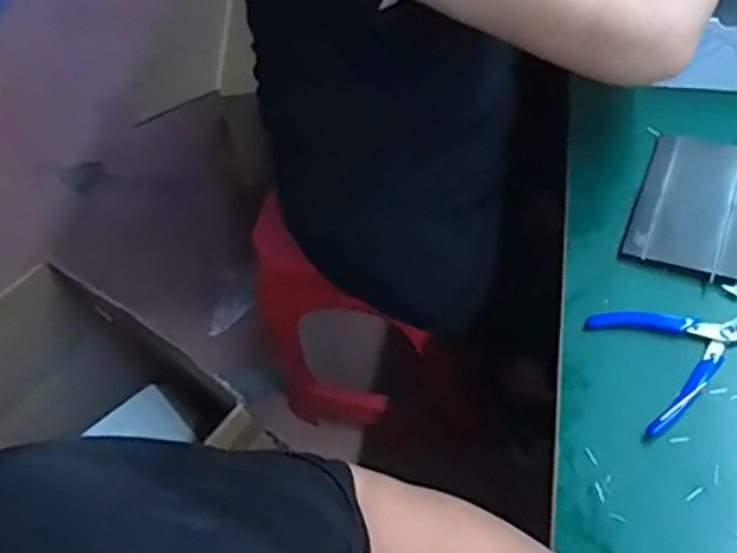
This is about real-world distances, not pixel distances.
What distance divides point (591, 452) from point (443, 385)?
2.007 feet

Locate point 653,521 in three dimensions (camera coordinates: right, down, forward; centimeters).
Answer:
(20.2, 17.4, 50.7)

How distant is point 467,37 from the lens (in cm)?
78.4

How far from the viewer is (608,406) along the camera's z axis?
22.07 inches

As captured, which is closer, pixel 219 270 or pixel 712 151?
pixel 712 151

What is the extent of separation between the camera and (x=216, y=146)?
1505mm

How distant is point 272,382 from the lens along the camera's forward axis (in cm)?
148.5

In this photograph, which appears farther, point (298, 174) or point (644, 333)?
point (298, 174)

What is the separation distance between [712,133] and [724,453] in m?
0.312

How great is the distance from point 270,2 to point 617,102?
354 mm

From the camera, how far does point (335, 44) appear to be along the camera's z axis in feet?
2.518

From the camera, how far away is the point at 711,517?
49.7cm

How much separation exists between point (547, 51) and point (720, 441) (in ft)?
1.083

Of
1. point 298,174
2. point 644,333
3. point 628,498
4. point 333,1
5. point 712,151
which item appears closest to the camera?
point 628,498

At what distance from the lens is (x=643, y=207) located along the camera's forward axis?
0.635 meters

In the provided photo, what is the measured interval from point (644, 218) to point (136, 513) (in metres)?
0.492

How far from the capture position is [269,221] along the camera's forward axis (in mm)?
1010

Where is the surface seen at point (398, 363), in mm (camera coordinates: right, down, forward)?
(54, 137, 1195)

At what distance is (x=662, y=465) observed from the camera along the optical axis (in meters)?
0.525

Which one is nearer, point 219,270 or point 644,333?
point 644,333

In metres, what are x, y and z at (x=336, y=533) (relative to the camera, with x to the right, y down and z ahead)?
(-0.014, 0.131, 0.392)

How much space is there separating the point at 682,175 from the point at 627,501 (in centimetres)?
30.2

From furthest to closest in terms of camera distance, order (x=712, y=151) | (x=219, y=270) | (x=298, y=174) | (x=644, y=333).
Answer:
(x=219, y=270)
(x=298, y=174)
(x=712, y=151)
(x=644, y=333)
